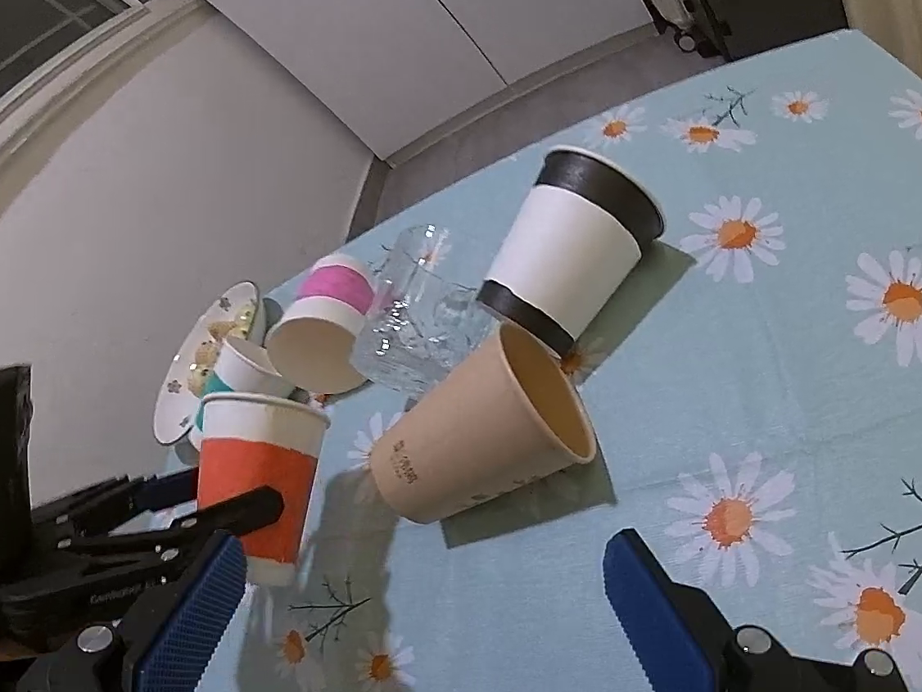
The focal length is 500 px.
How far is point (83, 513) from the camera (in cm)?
21.2
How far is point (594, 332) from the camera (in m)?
0.252
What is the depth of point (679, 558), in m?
0.174
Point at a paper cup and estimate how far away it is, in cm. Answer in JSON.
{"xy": [505, 421], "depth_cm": 18.9}
